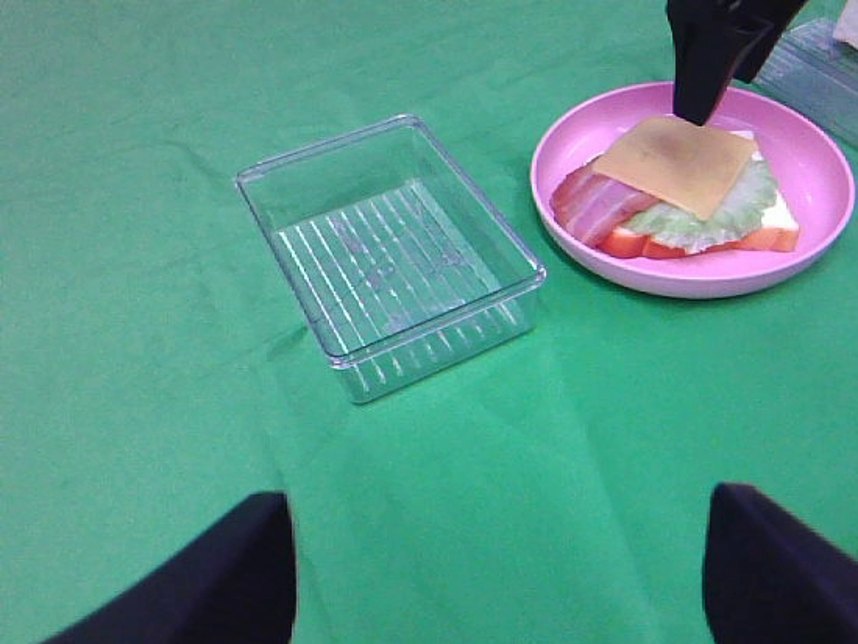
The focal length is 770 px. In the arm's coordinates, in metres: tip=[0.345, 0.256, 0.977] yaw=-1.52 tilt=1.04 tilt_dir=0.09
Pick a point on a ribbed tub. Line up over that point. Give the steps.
Ribbed tub: pixel (389, 258)
Where the gripper would land: below the image
Gap right in the image ≈ -0.079 m
Gap up in the image ≈ 0.316 m
Image right, in the arm's axes = (cos(yaw), sin(yaw)) = (cos(-1.52), sin(-1.52)) = (0.051, -0.999)
Image up, in the arm's axes = (-sin(yaw), cos(yaw)) = (0.999, 0.051)
Move = gap right × image right + gap up × image up = -0.079 × (0.051, -0.999) + 0.316 × (0.999, 0.051) = (0.312, 0.095) m
Target = tip + move = (0.345, 0.256) + (0.312, 0.095) = (0.657, 0.351) m
Distance to move = √(0.312² + 0.095²) = 0.326 m
Lined up to begin with (within 0.02 m)? 0.326 ≥ 0.02, so no
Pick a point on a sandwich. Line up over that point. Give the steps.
Sandwich: pixel (688, 195)
Where the gripper would land: below the image
Gap right in the image ≈ 0.118 m
Gap up in the image ≈ 0.334 m
Image right, in the arm's axes = (cos(yaw), sin(yaw)) = (cos(-1.52), sin(-1.52)) = (0.051, -0.999)
Image up, in the arm's axes = (-sin(yaw), cos(yaw)) = (0.999, 0.051)
Move = gap right × image right + gap up × image up = 0.118 × (0.051, -0.999) + 0.334 × (0.999, 0.051) = (0.340, -0.101) m
Target = tip + move = (0.345, 0.256) + (0.340, -0.101) = (0.685, 0.155) m
Distance to move = √(0.340² + (-0.101)²) = 0.355 m
Lined up to begin with (within 0.02 m)? 0.355 ≥ 0.02, so no
